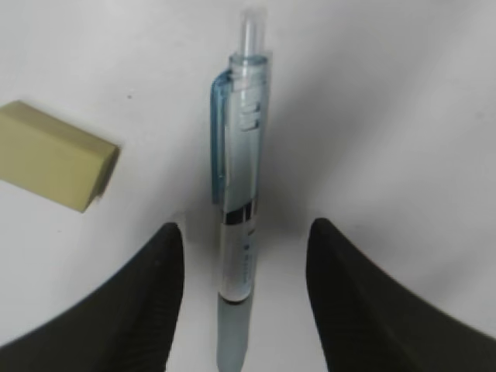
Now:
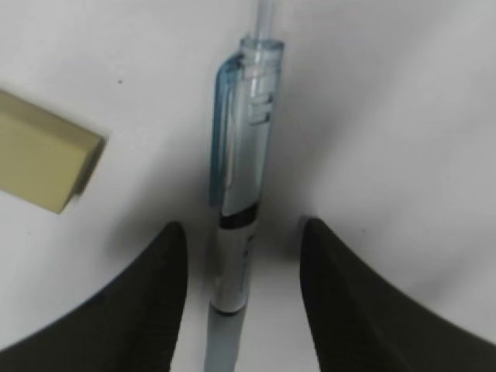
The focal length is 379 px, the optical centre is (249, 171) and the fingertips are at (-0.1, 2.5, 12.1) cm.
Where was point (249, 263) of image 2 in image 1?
[255, 255]
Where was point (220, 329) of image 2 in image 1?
[228, 317]
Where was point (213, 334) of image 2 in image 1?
[222, 321]
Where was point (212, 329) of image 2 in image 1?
[221, 317]
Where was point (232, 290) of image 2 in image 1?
[236, 281]
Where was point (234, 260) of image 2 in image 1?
[236, 253]
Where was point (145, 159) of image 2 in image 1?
[155, 164]
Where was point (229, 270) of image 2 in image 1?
[232, 262]
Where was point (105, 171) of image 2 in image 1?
[122, 175]
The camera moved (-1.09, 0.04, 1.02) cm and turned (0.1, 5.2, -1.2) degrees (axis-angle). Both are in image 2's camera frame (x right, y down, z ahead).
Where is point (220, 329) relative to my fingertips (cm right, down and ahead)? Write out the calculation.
In image 1: (228, 317)
Lens distortion: small
With the camera's turn undone = (228, 317) rotated by (-0.1, -5.2, 1.2) degrees = (190, 318)
Shift in x = 190 − 220 = -30 px
Pixels from centre = 190 − 249 = -59 px
Depth = (focal length × move right − pixels from centre × move ahead) / shift = (379 × (-1.09) − (-59) × 1.02) / (-30) = (-413.11 − (-60.18)) / (-30) = -352.93 / (-30) = 11.8 cm
Right of the camera = (x − centre x) × depth / focal length = (220 − 249) × 11.8 / 379 = -0.9 cm
Down from the camera = (y − centre y) × depth / focal length = (329 − 171) × 11.8 / 379 = 4.9 cm
From the fingertips = (right, down, depth) − fingertips = (-0.9, 4.9, 11.8) − (-0.1, 2.5, 12.1) = (-0.8, 2.4, -0.3) cm
If I closed now, would that point be between the fingertips? no
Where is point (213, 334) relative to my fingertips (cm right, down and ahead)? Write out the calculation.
In image 1: (222, 321)
Lens distortion: small
With the camera's turn undone = (222, 321) rotated by (-0.1, -5.2, 1.2) degrees = (184, 322)
Shift in x = 184 − 213 = -29 px
Pixels from centre = 184 − 249 = -65 px
Depth = (focal length × move right − pixels from centre × move ahead) / shift = (379 × (-1.09) − (-65) × 1.02) / (-29) = (-413.11 − (-66.3)) / (-29) = -346.81 / (-29) = 12.0 cm
Right of the camera = (x − centre x) × depth / focal length = (213 − 249) × 12.0 / 379 = -1.1 cm
Down from the camera = (y − centre y) × depth / focal length = (334 − 171) × 12.0 / 379 = 5.2 cm
From the fingertips = (right, down, depth) − fingertips = (-1.1, 5.2, 12.0) − (-0.1, 2.5, 12.1) = (-1.0, 2.7, -0.1) cm
If I closed now, would that point be between the fingertips? no
